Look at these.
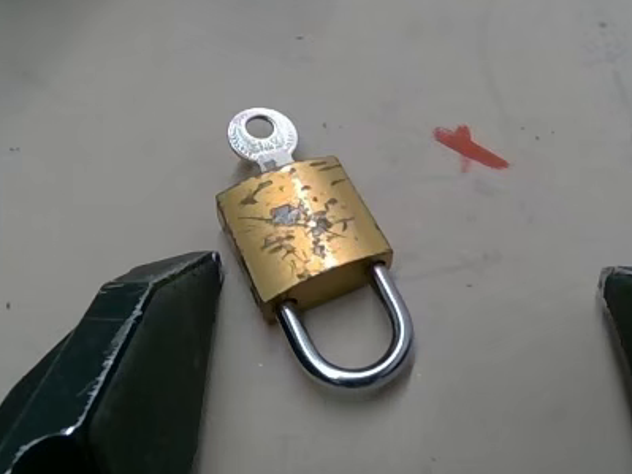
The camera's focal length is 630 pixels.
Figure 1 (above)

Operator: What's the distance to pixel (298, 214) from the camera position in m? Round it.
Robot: about 0.11 m
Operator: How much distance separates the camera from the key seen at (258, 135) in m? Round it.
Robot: about 0.13 m
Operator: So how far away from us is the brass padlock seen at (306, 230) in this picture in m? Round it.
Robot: about 0.10 m
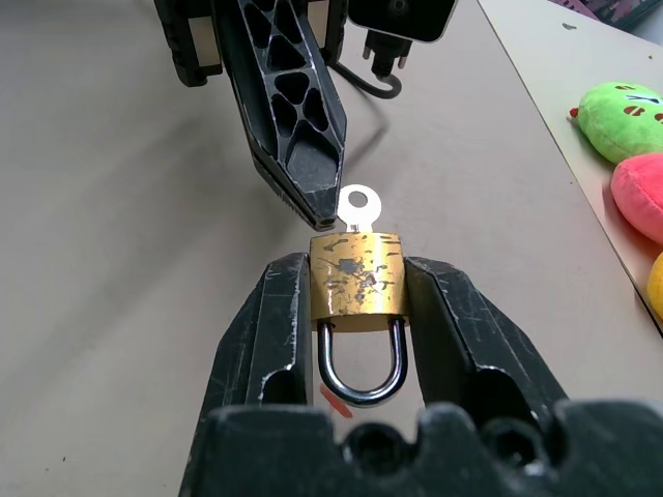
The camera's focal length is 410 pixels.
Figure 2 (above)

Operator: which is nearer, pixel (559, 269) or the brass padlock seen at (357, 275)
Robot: the brass padlock seen at (357, 275)
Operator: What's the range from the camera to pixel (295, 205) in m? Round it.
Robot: about 0.11 m
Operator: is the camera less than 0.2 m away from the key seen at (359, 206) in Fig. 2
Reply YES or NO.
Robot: YES
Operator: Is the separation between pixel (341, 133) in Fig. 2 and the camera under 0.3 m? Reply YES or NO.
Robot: YES
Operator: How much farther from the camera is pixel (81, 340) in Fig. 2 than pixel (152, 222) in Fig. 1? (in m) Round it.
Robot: 0.03 m
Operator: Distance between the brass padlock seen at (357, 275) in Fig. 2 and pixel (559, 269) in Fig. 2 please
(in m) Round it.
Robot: about 0.20 m
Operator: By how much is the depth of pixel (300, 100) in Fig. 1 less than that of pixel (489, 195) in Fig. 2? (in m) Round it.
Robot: 0.13 m
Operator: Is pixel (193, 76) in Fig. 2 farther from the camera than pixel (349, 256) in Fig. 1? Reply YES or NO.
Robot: YES
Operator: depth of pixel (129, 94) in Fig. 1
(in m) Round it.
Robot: about 0.14 m
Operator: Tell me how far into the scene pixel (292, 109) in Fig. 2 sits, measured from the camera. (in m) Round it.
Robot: about 0.11 m
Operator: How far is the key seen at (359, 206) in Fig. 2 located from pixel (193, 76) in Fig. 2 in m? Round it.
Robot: about 0.08 m
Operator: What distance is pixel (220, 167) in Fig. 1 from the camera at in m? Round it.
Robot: about 0.13 m
